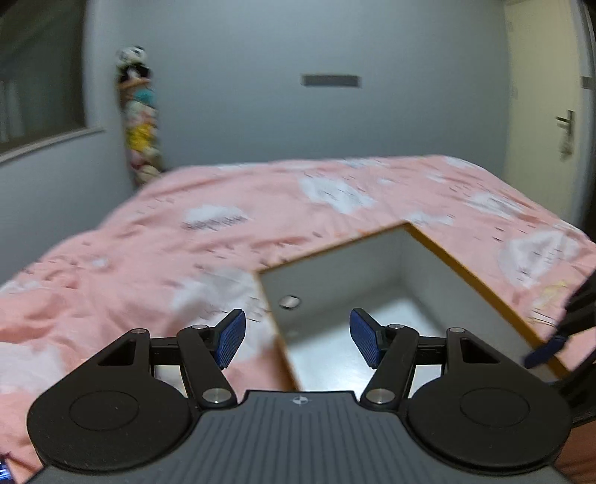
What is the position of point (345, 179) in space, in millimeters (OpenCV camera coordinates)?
(157, -237, 914)

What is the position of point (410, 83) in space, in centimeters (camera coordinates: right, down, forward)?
(87.6, -131.1, 177.9)

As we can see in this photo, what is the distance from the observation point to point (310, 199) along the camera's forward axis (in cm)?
77.3

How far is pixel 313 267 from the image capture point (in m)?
0.349

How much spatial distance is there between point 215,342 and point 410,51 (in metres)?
2.402

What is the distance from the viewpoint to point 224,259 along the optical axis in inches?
18.20

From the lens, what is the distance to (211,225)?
659 mm

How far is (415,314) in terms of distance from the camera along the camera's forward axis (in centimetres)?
37.2

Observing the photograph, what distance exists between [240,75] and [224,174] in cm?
122.7

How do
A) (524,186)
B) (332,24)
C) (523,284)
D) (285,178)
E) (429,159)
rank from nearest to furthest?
1. (523,284)
2. (285,178)
3. (429,159)
4. (332,24)
5. (524,186)

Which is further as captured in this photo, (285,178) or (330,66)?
(330,66)

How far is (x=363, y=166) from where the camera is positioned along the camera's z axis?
3.792 ft

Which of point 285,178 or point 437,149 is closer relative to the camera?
point 285,178

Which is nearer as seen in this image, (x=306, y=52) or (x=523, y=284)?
(x=523, y=284)

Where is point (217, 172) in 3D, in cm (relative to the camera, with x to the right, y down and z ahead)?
(-35.3, -33.6, 113.8)

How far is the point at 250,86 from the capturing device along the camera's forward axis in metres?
1.807

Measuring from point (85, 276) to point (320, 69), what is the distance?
6.625 ft

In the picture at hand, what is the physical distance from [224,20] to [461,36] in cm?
193.6

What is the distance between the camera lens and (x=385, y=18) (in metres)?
1.525

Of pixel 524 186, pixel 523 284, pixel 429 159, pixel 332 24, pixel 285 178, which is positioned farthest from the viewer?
pixel 524 186

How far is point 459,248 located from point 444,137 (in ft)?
6.628

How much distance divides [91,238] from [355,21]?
2.198 m

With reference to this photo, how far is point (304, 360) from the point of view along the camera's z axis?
0.342 meters
